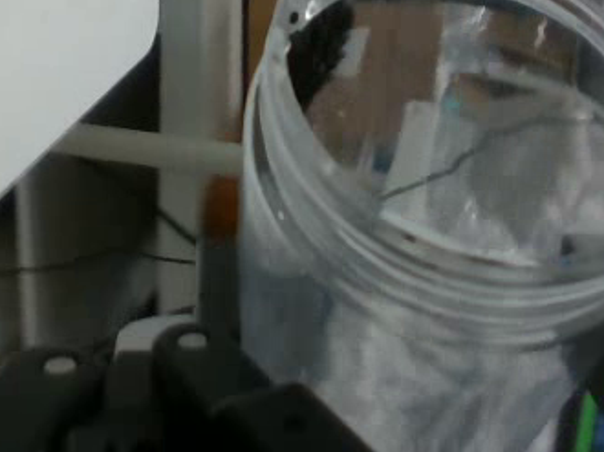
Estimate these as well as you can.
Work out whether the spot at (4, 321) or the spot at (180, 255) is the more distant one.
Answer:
spot at (4, 321)
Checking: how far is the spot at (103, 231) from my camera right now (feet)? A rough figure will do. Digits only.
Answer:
5
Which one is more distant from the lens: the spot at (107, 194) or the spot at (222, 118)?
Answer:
spot at (107, 194)
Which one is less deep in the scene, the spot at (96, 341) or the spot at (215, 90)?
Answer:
spot at (215, 90)
